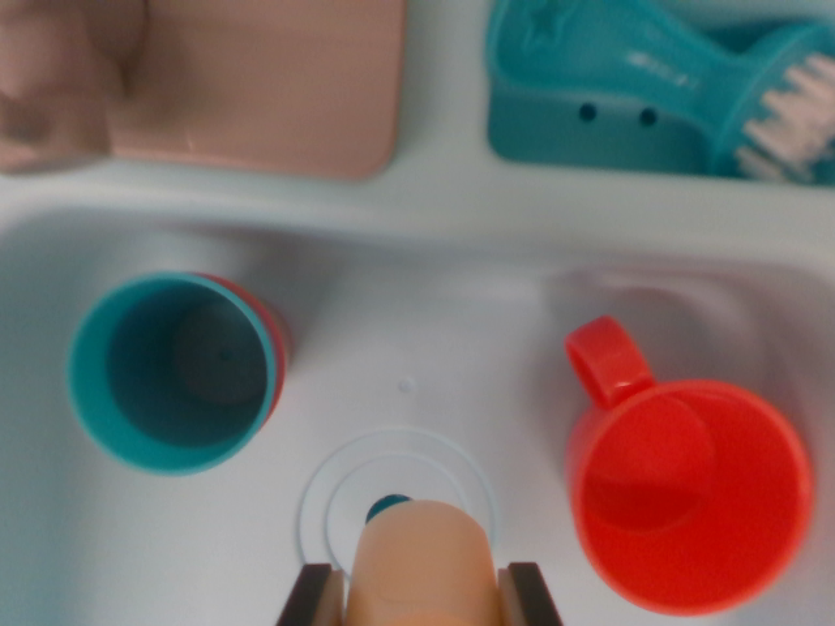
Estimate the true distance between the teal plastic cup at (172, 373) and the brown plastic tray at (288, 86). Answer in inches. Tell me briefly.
About 3.8 inches.
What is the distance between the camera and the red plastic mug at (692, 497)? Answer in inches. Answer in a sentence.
I'd estimate 9.2 inches.
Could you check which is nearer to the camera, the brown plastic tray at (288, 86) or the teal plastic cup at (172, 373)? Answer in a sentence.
That would be the brown plastic tray.
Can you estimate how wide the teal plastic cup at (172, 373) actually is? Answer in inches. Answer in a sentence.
It's about 1.6 inches across.
